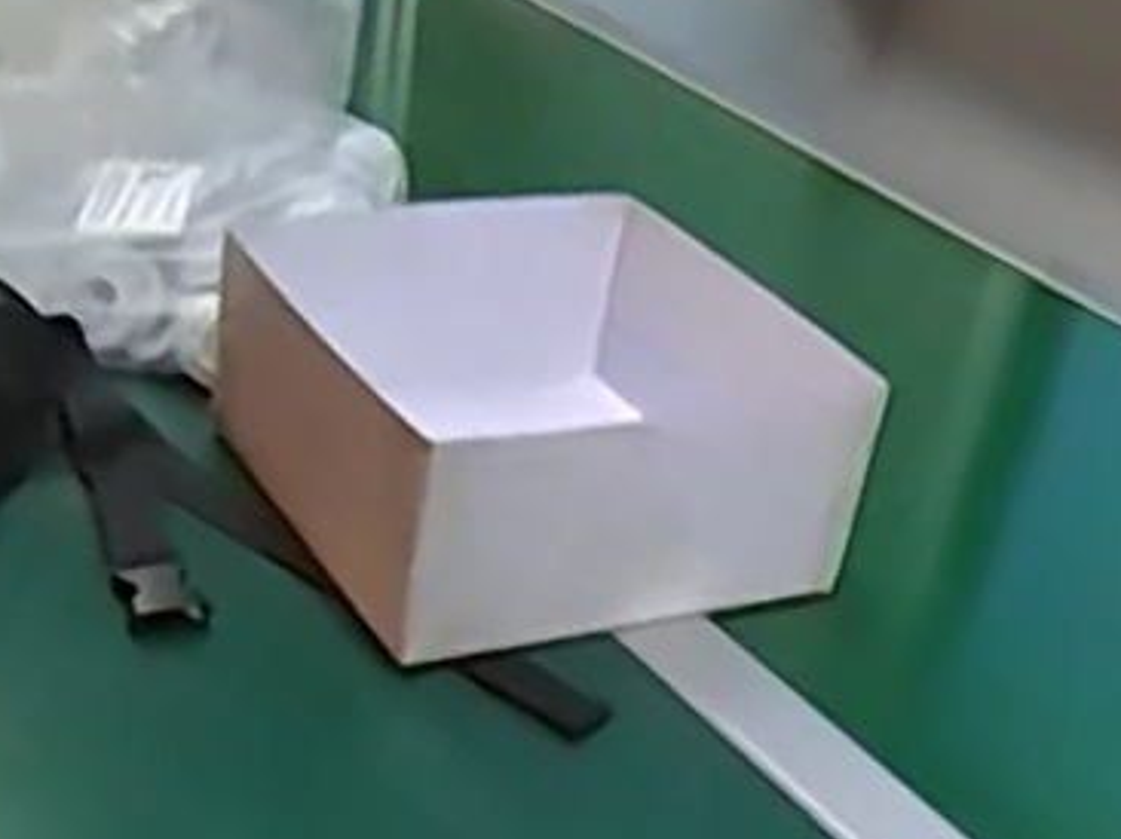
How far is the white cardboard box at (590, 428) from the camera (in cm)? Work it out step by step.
Edges: (213, 403), (887, 403)
Physical size ≈ 27.7 cm
Size in the image = 887 − 213 = 674 px
Focal length ≈ 1930 px
Depth = focal length × physical size ÷ size in the image = 1930 × 27.7 ÷ 674 = 79.3 cm
